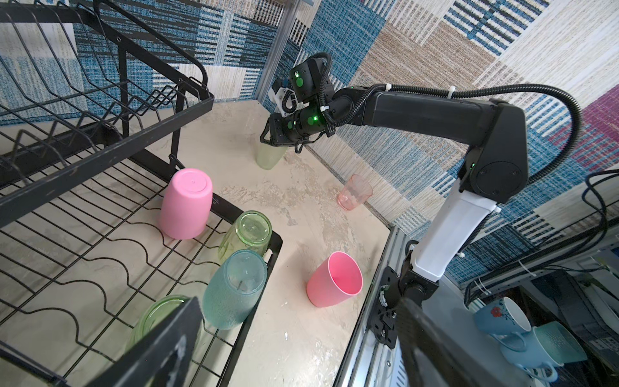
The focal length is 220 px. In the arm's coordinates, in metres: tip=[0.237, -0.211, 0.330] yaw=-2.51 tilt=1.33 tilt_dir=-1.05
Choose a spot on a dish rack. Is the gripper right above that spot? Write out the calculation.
Dish rack: pixel (100, 155)
Going straight down, the gripper lands: below the image
Error right in the image ~ -0.140 m
Error up in the image ~ 0.107 m
Image right, in the arm's axes = (cos(yaw), sin(yaw)) = (cos(-2.51), sin(-2.51)) = (-0.807, -0.590)
Image up, in the arm's axes = (-sin(yaw), cos(yaw)) = (0.590, -0.807)
Move = error right * image right + error up * image up = -0.140 * (-0.807, -0.590) + 0.107 * (0.590, -0.807) = (0.176, -0.004) m
New position = tip + move = (0.237, -0.211) + (0.176, -0.004) = (0.413, -0.215) m
Length of the move = sqrt(0.176**2 + (-0.004)**2) = 0.176 m
Lined up (within 0.02 m)? 0.176 >= 0.02, so no
